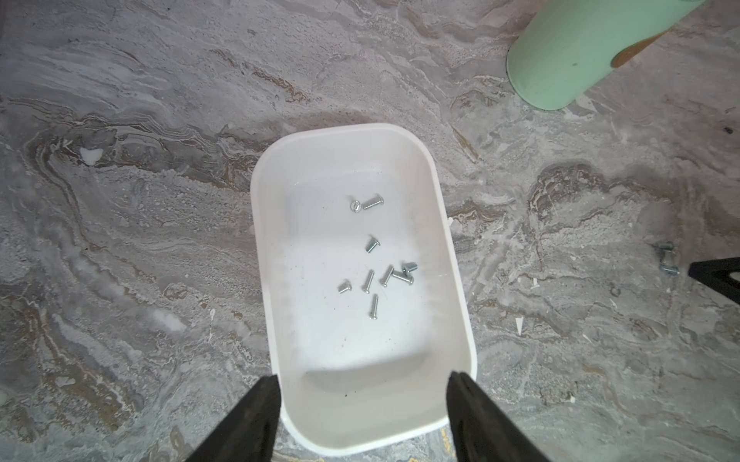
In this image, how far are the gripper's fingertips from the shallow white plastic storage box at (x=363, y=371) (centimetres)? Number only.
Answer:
17.9
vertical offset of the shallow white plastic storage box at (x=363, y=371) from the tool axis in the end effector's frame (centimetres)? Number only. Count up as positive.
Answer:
-14.0
